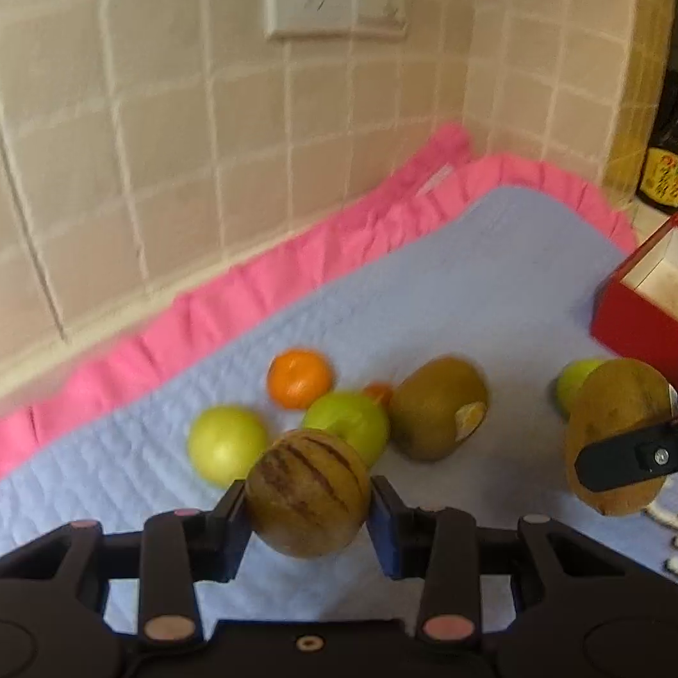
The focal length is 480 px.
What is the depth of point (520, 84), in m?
0.44
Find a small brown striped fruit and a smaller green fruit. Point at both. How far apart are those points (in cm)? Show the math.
Small brown striped fruit: pixel (308, 488), depth ~ 12.8 cm
Smaller green fruit: pixel (227, 439), depth ~ 24.6 cm
Gap across the image ~ 4.3 cm
Depth gap = 24.6 - 12.8 = 11.8 cm
Total distance = sqrt(gap across the image**2 + depth gap**2) = sqrt(4.3**2 + 11.8**2) = 12.6 cm
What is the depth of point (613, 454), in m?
0.14
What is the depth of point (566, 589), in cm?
6.4
